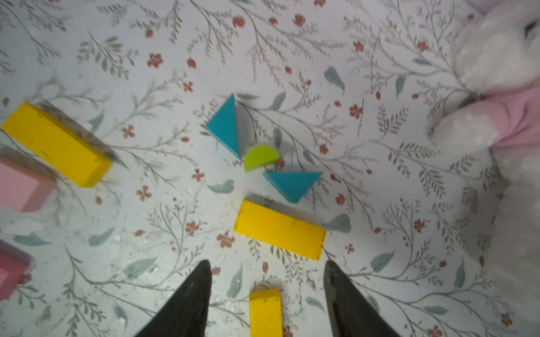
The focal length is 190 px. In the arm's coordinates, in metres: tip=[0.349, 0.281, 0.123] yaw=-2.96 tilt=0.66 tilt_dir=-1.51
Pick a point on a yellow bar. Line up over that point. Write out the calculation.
Yellow bar: at (261, 223)
Going straight down, the gripper lands at: (260, 241)
Error right in the picture ≈ 0.001 m
Error up in the picture ≈ 0.016 m
Picture right, in the arm's axes = (cos(yaw), sin(yaw)) = (cos(-2.96), sin(-2.96)) = (-0.984, -0.181)
Picture up, in the arm's axes = (-sin(yaw), cos(yaw)) = (0.181, -0.984)
Move = error right × picture right + error up × picture up = 0.001 × (-0.984, -0.181) + 0.016 × (0.181, -0.984) = (0.002, -0.016) m
Target = tip + move = (0.349, 0.281) + (0.002, -0.016) = (0.351, 0.265) m
Distance to move = √(0.002² + (-0.016)²) = 0.016 m
Lined up already (within 0.02 m)? 0.016 < 0.02, so yes
